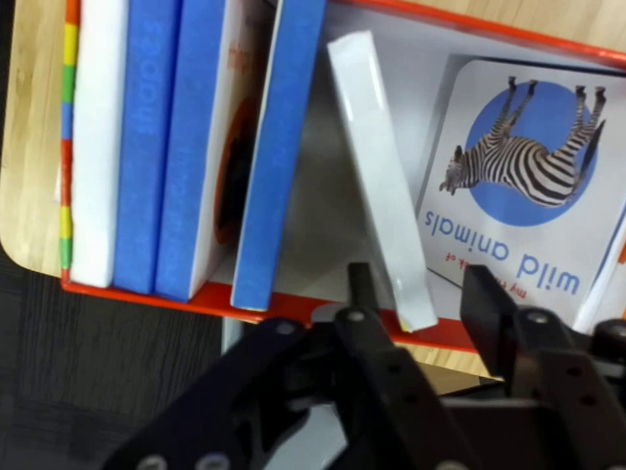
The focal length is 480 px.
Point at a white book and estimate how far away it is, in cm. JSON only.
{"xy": [360, 89], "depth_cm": 13.9}
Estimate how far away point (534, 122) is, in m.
0.190
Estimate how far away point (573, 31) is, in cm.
22.3
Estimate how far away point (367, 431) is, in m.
0.090
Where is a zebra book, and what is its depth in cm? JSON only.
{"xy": [531, 190], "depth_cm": 19.2}
